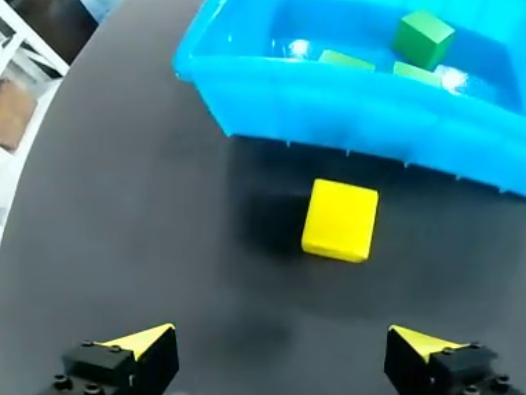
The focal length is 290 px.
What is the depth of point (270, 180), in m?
0.165
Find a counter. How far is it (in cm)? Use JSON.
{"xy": [171, 247], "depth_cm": 16.3}
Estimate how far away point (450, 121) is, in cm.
9.9
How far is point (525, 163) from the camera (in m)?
0.104
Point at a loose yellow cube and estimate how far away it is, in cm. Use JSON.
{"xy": [340, 220], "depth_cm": 12.6}
